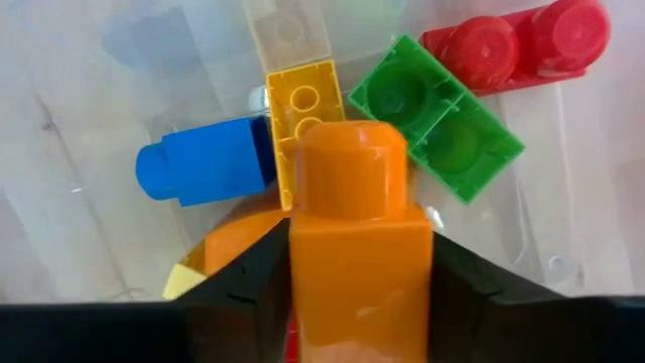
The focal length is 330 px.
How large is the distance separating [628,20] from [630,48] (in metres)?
0.01

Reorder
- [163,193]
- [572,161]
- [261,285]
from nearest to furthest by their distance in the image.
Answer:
1. [261,285]
2. [163,193]
3. [572,161]

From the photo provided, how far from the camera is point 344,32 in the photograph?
158 millimetres

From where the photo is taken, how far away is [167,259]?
18.5 cm

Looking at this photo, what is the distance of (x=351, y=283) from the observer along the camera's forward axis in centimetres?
7.4

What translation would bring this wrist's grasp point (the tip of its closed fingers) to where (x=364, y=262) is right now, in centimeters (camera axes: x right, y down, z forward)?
(-0.1, 0.0, -3.6)

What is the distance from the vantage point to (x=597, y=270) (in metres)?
0.17

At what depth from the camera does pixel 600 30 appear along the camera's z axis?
0.12 metres

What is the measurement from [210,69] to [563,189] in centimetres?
19.0

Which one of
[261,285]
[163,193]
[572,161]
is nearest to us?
[261,285]

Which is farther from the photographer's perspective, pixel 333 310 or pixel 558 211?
pixel 558 211

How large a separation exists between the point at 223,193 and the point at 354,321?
85 mm

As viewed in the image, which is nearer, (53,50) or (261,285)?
(261,285)

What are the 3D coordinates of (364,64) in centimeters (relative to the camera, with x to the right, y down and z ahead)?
(2.1, -5.7, 16.0)

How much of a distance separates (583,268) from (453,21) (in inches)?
5.78

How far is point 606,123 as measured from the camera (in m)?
0.16

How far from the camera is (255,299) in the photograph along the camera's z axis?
0.06 m

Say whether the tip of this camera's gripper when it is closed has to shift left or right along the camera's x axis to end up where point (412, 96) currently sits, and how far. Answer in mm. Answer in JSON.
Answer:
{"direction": "right", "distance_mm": 26}

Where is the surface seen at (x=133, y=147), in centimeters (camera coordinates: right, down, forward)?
(-9.9, -1.7, 17.3)

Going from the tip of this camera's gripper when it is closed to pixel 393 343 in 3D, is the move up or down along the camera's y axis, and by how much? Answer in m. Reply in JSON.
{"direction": "down", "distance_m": 0.020}

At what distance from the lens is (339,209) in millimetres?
75

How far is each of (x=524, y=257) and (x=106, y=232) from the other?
23.0cm

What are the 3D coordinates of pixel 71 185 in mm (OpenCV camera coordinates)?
(-138, 3, 179)

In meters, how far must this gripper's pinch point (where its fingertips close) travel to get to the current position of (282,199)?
0.04

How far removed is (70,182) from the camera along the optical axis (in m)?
0.18

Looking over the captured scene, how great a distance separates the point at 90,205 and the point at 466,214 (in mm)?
204

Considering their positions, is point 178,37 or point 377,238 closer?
point 377,238
